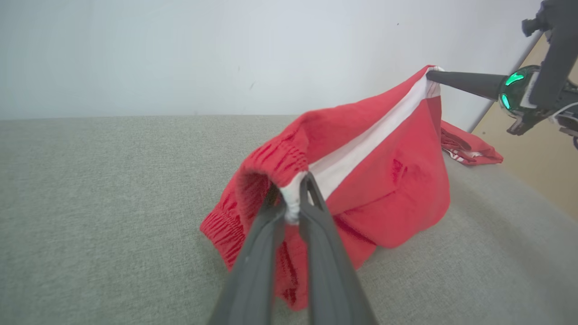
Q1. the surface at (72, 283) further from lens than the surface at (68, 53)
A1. no

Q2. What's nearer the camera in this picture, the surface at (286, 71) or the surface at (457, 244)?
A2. the surface at (457, 244)

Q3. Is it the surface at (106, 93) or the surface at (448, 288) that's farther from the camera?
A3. the surface at (106, 93)

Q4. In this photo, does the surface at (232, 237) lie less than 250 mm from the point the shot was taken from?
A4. yes

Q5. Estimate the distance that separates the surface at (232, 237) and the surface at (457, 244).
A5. 255 mm

